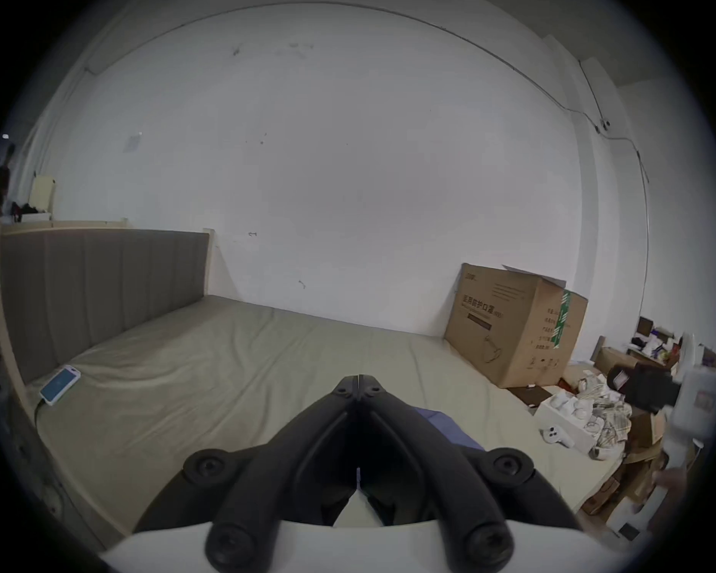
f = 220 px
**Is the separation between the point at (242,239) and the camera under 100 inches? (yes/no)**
yes

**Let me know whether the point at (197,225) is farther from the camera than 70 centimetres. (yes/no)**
yes

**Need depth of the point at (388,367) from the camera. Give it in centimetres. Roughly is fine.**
79 centimetres

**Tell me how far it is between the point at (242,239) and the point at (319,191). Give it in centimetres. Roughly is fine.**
51 centimetres

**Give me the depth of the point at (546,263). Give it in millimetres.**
1329 millimetres

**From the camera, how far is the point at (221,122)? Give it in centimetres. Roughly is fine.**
95 centimetres

